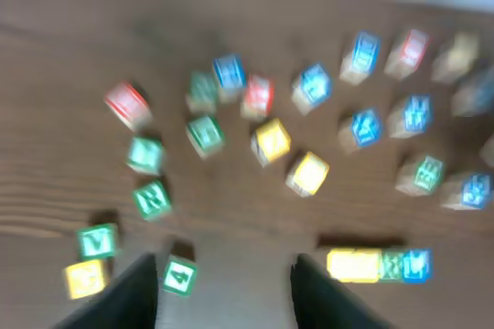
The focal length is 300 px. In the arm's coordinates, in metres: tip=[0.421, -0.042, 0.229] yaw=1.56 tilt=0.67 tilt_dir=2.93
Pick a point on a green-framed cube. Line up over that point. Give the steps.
Green-framed cube: pixel (150, 196)
Where the gripper would land: (185, 238)
Offset right in the image ≈ -0.038 m
Offset up in the image ≈ 0.043 m
Image right, in the arm's axes = (cos(yaw), sin(yaw)) = (cos(1.56), sin(1.56)) = (0.011, 1.000)
Image up, in the arm's axes = (-sin(yaw), cos(yaw)) = (-1.000, 0.011)
Move = offset right × image right + offset up × image up = -0.038 × (0.011, 1.000) + 0.043 × (-1.000, 0.011) = (-0.043, -0.038) m
Goal = tip + move = (0.421, -0.042) + (-0.043, -0.038) = (0.378, -0.080) m
Length of the move = √((-0.043)² + (-0.038)²) = 0.057 m
Lined up before moving (within 0.02 m)? 0.057 ≥ 0.02, so no
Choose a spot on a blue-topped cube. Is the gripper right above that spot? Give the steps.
Blue-topped cube: pixel (416, 274)
Where the gripper would land: (185, 238)
Offset right in the image ≈ 0.253 m
Offset up in the image ≈ -0.037 m
Image right, in the arm's axes = (cos(yaw), sin(yaw)) = (cos(1.56), sin(1.56)) = (0.011, 1.000)
Image up, in the arm's axes = (-sin(yaw), cos(yaw)) = (-1.000, 0.011)
Move = offset right × image right + offset up × image up = 0.253 × (0.011, 1.000) + (-0.037) × (-1.000, 0.011) = (0.040, 0.253) m
Goal = tip + move = (0.421, -0.042) + (0.040, 0.253) = (0.461, 0.211) m
Length of the move = √(0.040² + 0.253²) = 0.256 m
Lined up (within 0.02 m)? 0.256 ≥ 0.02, so no
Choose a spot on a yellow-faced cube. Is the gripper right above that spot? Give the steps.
Yellow-faced cube: pixel (85, 273)
Where the gripper would land: (185, 238)
Offset right in the image ≈ -0.095 m
Offset up in the image ≈ -0.032 m
Image right, in the arm's axes = (cos(yaw), sin(yaw)) = (cos(1.56), sin(1.56)) = (0.011, 1.000)
Image up, in the arm's axes = (-sin(yaw), cos(yaw)) = (-1.000, 0.011)
Move = offset right × image right + offset up × image up = -0.095 × (0.011, 1.000) + (-0.032) × (-1.000, 0.011) = (0.031, -0.095) m
Goal = tip + move = (0.421, -0.042) + (0.031, -0.095) = (0.452, -0.137) m
Length of the move = √(0.031² + (-0.095)²) = 0.100 m
Lined up (within 0.02 m)? 0.100 ≥ 0.02, so no
